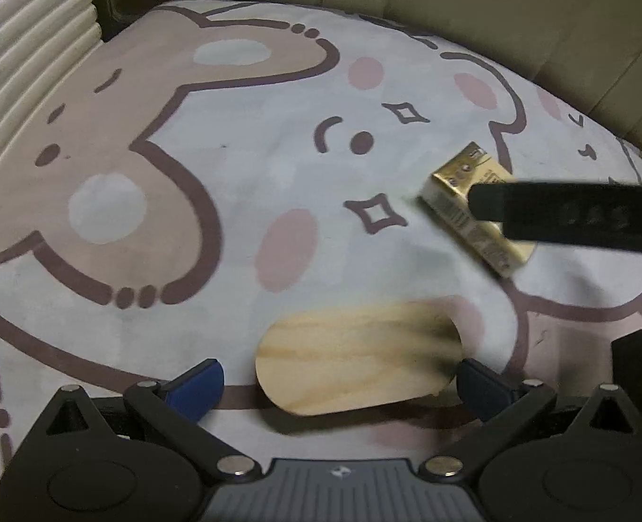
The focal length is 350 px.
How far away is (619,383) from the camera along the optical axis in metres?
0.171

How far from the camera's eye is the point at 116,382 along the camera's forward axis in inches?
5.73

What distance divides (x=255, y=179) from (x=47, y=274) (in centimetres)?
14.2

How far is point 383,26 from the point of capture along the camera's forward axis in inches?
11.86

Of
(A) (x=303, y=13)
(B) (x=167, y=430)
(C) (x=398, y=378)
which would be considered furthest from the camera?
(A) (x=303, y=13)

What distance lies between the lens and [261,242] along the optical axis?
0.610ft

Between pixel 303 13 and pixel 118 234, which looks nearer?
pixel 118 234

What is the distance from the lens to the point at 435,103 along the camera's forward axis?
0.258m

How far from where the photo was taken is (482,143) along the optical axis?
0.809ft

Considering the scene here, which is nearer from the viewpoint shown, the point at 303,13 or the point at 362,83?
the point at 362,83

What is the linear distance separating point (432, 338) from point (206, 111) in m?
0.206

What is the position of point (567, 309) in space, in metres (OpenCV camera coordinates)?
(0.167, 0.031, 0.196)

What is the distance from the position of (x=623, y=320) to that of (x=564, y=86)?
0.285 metres

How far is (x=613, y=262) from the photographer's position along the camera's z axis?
22.5cm

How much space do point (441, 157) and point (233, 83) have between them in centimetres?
16.4

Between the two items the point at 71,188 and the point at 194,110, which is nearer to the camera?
the point at 71,188

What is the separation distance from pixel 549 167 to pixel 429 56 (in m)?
0.154

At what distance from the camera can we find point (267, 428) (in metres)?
0.146

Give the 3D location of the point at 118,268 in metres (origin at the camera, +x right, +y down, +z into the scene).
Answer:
(-0.111, 0.003, 0.170)

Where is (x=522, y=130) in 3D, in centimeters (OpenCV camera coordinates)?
(18.1, -12.1, 26.7)

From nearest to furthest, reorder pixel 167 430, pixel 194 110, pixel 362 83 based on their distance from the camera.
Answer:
pixel 167 430
pixel 194 110
pixel 362 83

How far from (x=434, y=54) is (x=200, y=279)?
29.7 cm

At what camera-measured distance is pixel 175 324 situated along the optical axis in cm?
16.2
